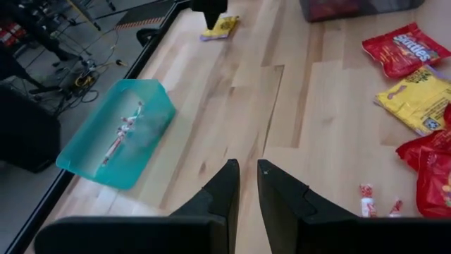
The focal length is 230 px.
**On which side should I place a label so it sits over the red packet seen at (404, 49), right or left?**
Right.

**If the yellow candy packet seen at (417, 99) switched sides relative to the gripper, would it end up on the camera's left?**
Yes.

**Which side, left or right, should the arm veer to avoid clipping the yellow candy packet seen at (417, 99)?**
Left.

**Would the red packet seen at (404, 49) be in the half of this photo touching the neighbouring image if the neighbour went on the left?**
No.

